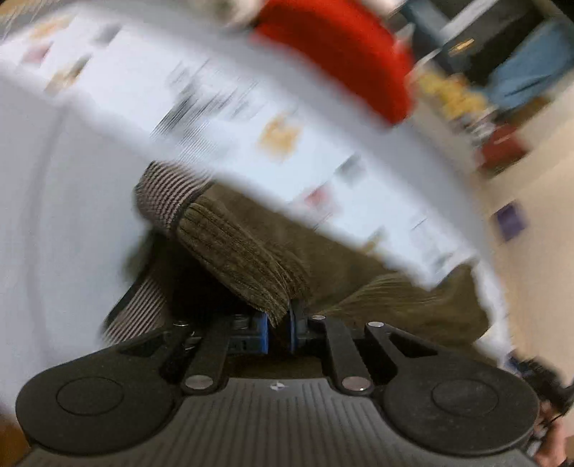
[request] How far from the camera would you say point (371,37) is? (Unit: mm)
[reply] 552 millimetres from the camera.
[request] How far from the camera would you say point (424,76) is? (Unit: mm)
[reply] 1269 millimetres from the camera.
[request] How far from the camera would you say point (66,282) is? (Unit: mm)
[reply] 179 millimetres from the camera.
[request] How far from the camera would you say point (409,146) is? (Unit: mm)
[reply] 859 millimetres from the camera.
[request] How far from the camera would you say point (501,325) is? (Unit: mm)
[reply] 698 millimetres from the camera.
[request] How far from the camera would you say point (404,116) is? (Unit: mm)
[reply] 726 millimetres from the camera.
